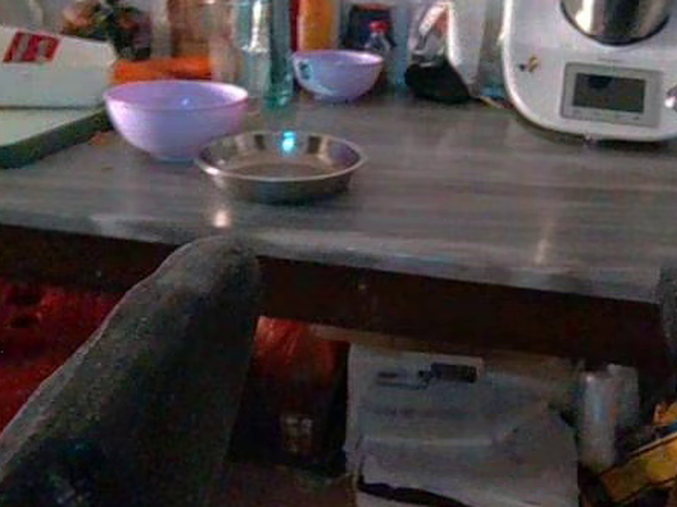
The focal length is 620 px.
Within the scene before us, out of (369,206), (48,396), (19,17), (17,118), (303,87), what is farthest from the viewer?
(19,17)

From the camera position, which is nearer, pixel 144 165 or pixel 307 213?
pixel 307 213

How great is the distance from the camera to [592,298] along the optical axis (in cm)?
44.6

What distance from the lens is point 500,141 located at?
0.772m

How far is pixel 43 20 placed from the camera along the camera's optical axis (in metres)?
1.203

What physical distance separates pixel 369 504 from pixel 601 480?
39.4 centimetres

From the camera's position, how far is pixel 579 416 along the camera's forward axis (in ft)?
3.232

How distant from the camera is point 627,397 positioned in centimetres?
98.7

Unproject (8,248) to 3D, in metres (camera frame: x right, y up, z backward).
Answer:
(-0.281, 0.005, -0.558)

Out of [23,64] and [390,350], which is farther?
[390,350]

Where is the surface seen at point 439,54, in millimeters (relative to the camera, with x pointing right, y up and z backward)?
(164, 324, -992)

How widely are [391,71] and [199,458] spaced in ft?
3.410

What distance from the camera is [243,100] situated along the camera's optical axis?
63.9 centimetres

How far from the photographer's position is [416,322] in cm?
51.1

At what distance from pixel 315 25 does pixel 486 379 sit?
64.5 centimetres

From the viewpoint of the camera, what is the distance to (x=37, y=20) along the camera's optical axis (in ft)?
3.909

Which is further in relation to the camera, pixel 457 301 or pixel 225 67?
pixel 225 67

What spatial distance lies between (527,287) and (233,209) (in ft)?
0.822

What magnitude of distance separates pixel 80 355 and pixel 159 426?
0.039ft

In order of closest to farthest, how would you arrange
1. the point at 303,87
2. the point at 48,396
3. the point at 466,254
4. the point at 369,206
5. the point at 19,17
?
the point at 48,396 → the point at 466,254 → the point at 369,206 → the point at 303,87 → the point at 19,17

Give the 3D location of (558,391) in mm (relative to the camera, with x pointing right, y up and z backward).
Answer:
(364, -229, -1007)

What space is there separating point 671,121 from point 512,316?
427 mm

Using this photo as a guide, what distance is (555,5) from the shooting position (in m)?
0.819
